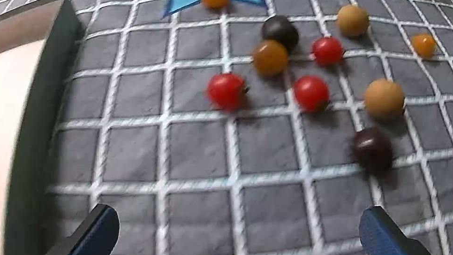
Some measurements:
(1) Suppose the image were accidentally flipped horizontally. Would the tan round fruit @ (384, 98) then show up to the left or right of the red tomato @ (311, 89)? Return JSON.
Solution: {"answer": "left"}
(2) Filling the blank in 'the red tomato @ (311, 89) is to the ___ of the tan round fruit @ (384, 98)', which word makes it false, right or left? Return JSON.
Solution: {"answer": "right"}
(3) Scanning this photo from top to bottom, which of the dark fruit @ (277, 28) or the tan round fruit @ (384, 98) do you reach last? Return JSON.
Solution: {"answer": "the tan round fruit"}
(4) Turn the image upside down: which of the red tomato @ (311, 89) or the dark fruit @ (277, 28) would now appear higher? Return JSON.
Solution: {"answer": "the red tomato"}
